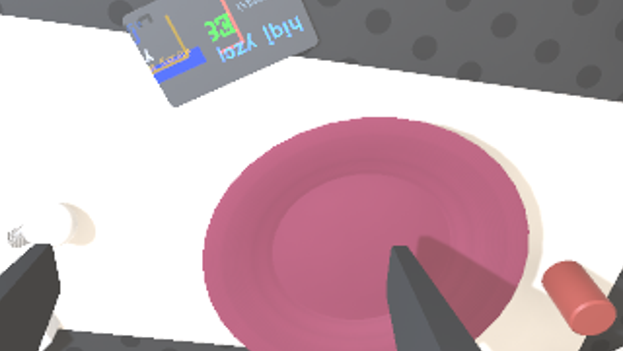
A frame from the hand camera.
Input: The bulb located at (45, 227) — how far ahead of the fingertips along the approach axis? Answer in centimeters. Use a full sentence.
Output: Projected onto the approach axis, the distance from the fingertips to the bulb located at (45, 227) comes to 14.3 centimeters.
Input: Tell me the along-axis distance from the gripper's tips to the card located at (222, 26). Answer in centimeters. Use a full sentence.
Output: Ignoring sideways offset, the card located at (222, 26) is ahead of the fingertips along the gripper's pointing direction by 16.8 centimeters.
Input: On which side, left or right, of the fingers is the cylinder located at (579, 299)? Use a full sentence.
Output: To reach the cylinder located at (579, 299), the hand has to go right.
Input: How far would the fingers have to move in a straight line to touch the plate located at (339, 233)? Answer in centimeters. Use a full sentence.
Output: The gap from the gripper tips to the plate located at (339, 233) is around 20.3 centimeters.
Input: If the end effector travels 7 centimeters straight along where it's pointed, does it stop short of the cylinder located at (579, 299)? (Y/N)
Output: Y
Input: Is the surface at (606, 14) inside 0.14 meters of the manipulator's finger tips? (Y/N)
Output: N
